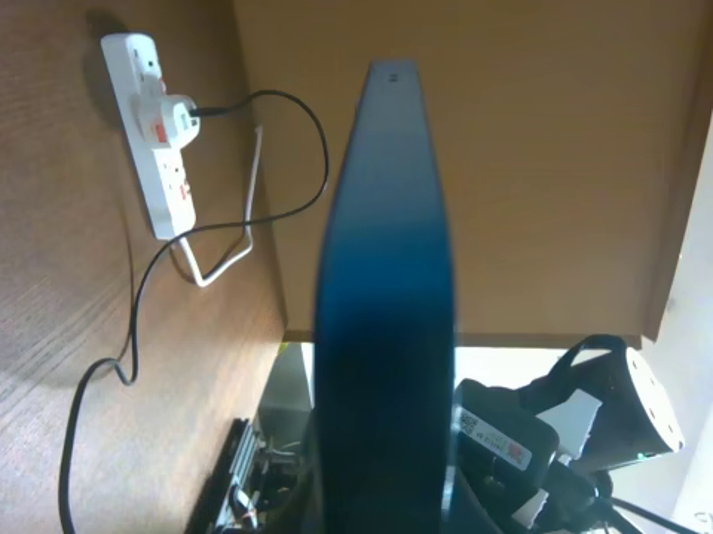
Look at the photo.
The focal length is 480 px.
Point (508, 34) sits 0.761m from the camera.
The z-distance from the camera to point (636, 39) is 0.734m.
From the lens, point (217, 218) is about 0.717m away.
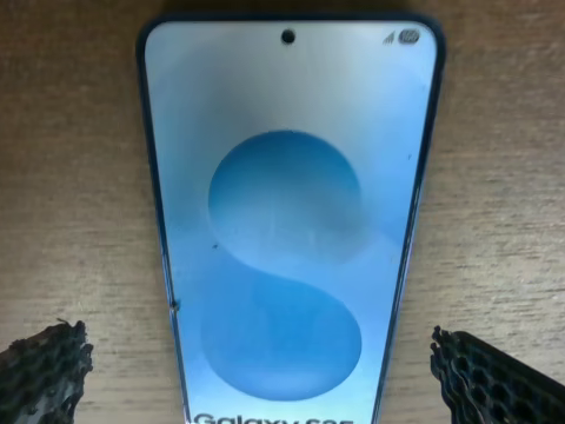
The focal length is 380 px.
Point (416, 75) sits 0.098m from the camera.
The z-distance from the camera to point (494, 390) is 0.078m.
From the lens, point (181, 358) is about 0.140m away.
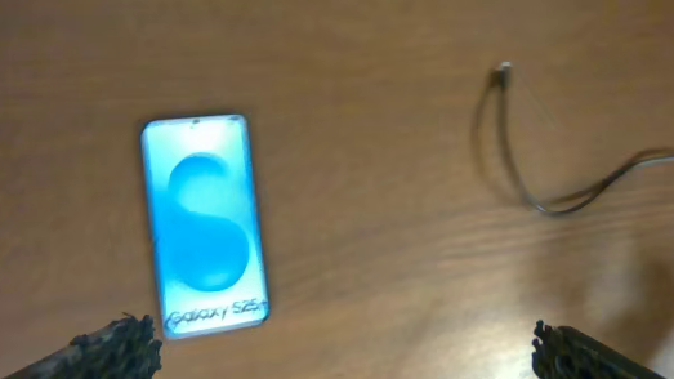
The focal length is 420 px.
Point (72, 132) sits 0.311m from the camera.
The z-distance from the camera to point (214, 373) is 0.312m.
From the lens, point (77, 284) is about 0.301m away.
